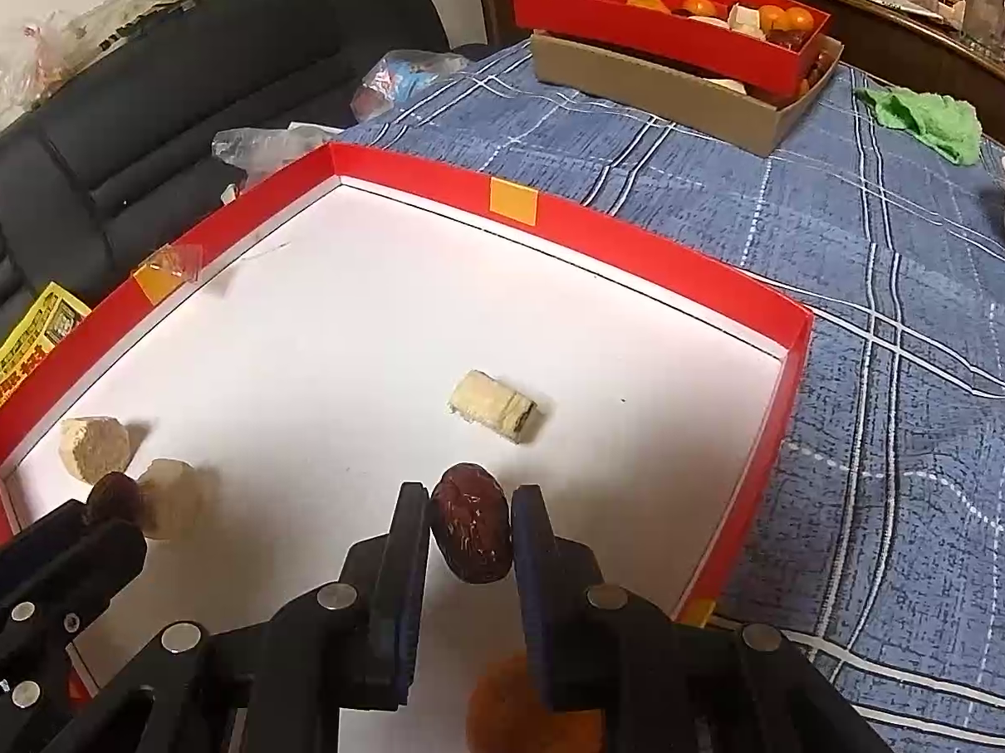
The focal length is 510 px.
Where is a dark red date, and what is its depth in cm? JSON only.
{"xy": [471, 515], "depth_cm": 11.7}
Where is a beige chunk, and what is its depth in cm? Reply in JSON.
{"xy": [92, 447], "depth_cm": 15.5}
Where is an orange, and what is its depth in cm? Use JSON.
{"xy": [522, 744], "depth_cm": 8.8}
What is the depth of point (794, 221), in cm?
22.4
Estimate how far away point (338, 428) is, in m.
0.17
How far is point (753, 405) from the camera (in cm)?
16.0
